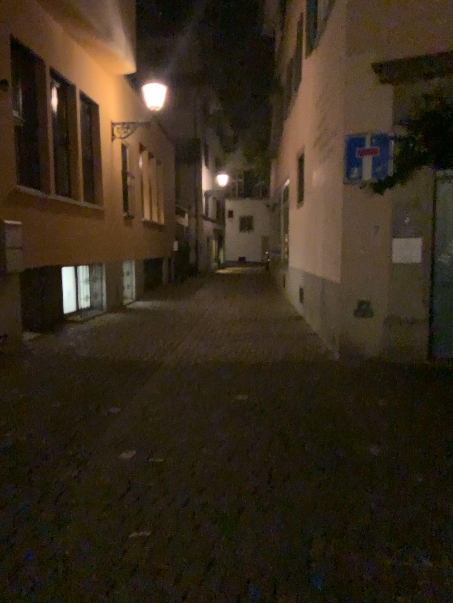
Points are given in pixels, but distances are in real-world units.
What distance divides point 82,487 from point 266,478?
1104mm

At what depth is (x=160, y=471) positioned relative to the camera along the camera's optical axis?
3.14 m

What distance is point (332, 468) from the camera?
312 cm

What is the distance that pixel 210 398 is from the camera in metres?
4.52

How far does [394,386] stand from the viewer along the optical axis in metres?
4.64

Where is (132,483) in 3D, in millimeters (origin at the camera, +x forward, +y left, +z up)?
(2998, 565, -1140)

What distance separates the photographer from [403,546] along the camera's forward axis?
2.36 metres

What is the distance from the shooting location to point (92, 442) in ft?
11.7

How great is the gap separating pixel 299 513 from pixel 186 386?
2402 mm

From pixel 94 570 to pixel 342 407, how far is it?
2.51 m

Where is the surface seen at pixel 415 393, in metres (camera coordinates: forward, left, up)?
(4.42, -1.69, -0.88)

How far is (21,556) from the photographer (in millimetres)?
2320

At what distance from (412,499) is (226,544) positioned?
3.57 ft

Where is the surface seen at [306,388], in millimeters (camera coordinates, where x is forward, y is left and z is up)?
(4707, -772, -892)

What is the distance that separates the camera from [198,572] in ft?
7.21

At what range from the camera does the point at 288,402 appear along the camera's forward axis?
434 centimetres
